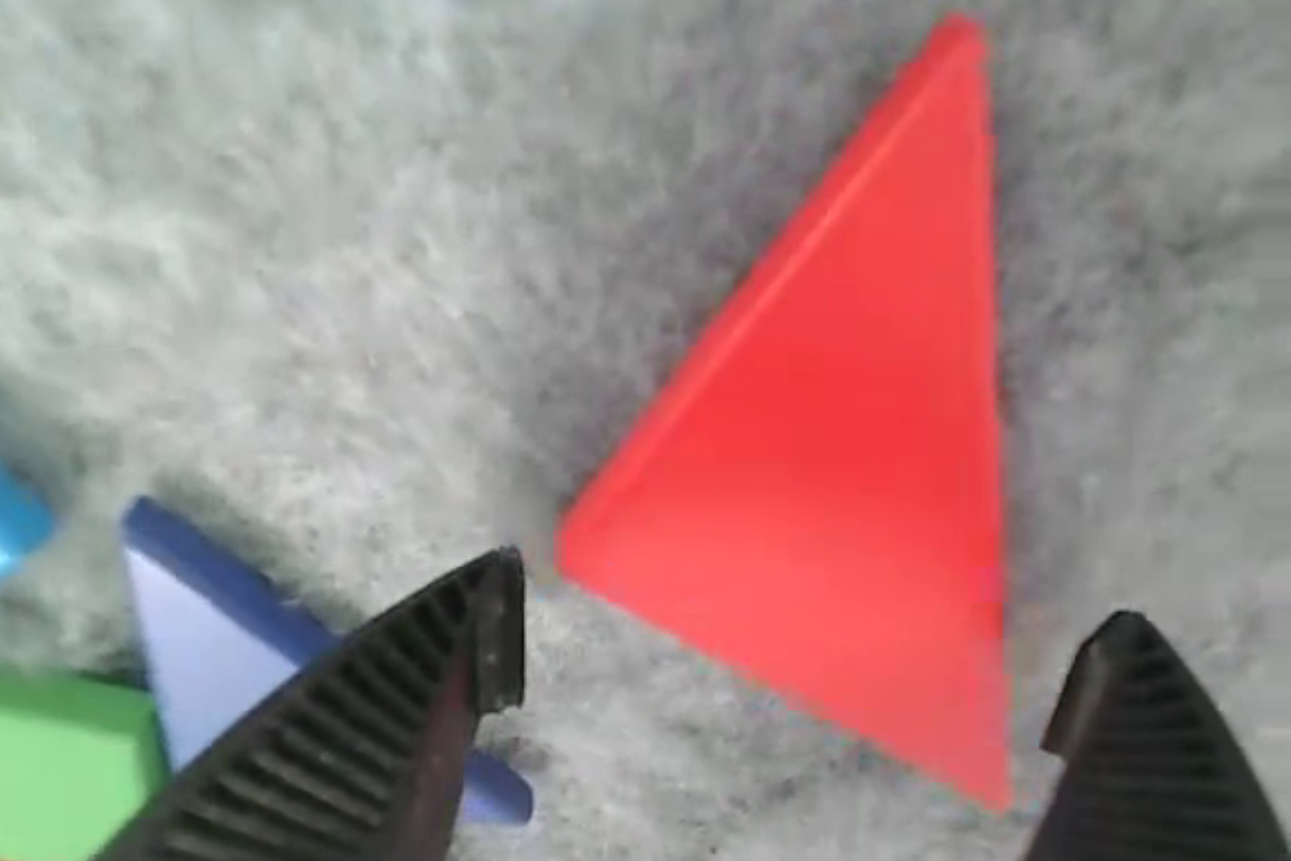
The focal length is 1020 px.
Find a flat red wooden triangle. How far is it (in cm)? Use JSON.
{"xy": [842, 493], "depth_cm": 11.2}
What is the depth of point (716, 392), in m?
0.107
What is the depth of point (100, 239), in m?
0.108
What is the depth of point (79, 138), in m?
0.103
